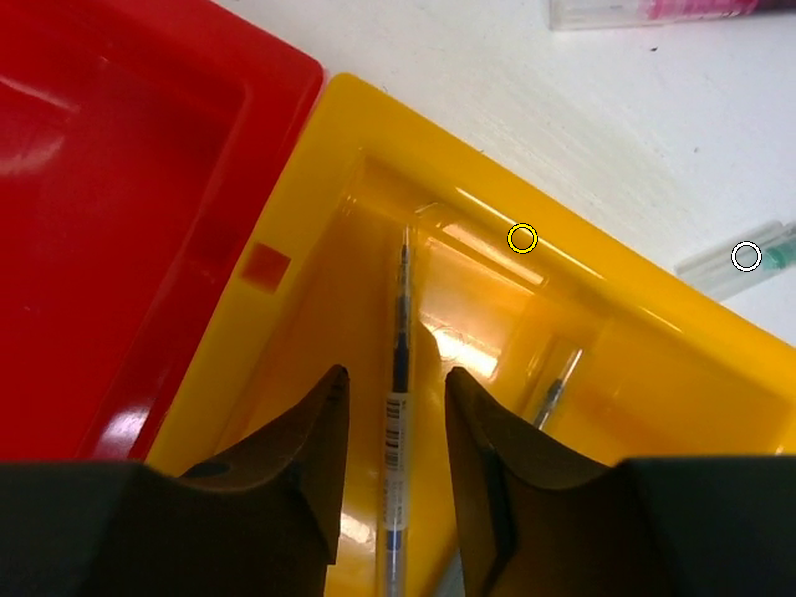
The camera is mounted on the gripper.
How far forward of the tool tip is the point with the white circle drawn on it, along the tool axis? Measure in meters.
0.045
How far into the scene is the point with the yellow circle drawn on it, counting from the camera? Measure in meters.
0.094
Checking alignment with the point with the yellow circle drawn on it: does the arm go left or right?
right
